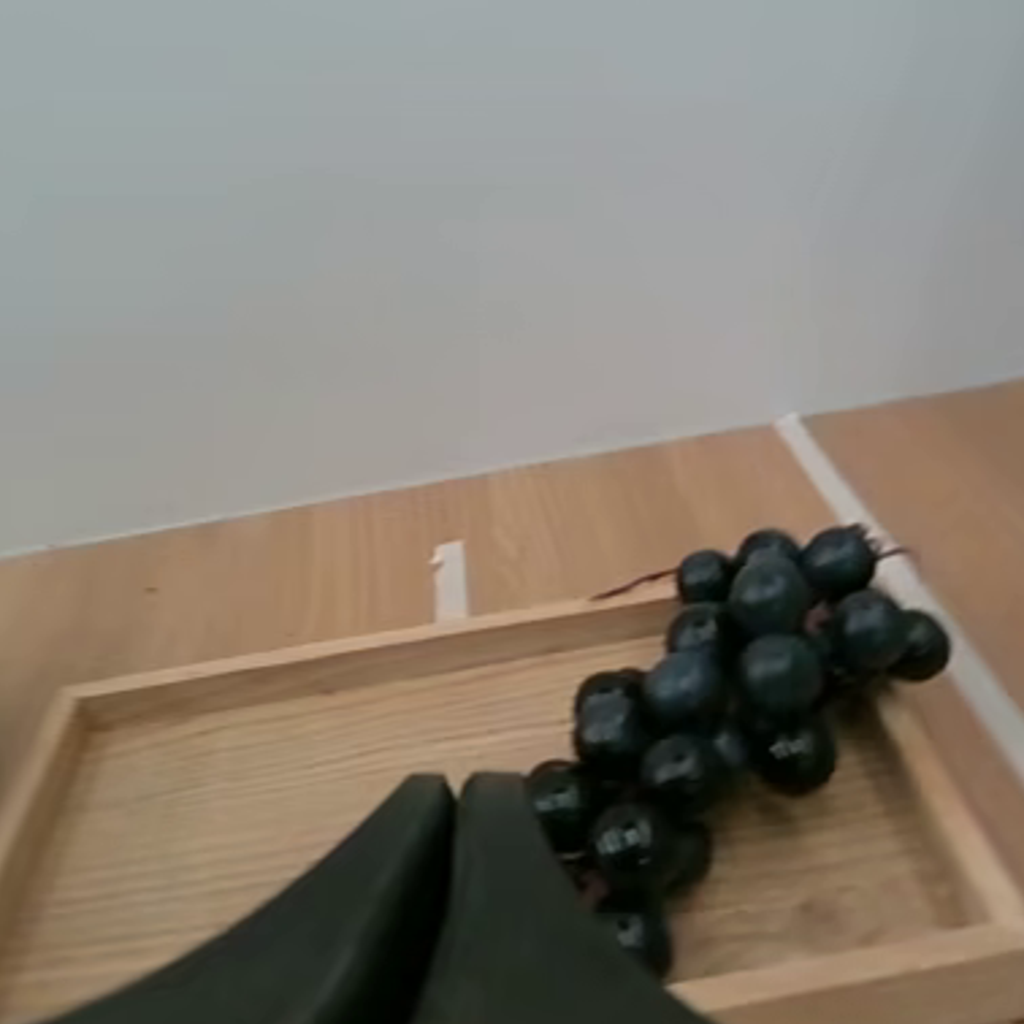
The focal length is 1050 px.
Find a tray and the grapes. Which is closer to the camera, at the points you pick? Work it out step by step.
Tray: at (199, 822), depth: about 30.9 cm
Grapes: at (751, 659), depth: about 25.9 cm
Comparison: 25.9 < 30.9
Closer: grapes
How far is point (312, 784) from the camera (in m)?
0.317
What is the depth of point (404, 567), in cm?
43.2
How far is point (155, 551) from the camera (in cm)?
47.1
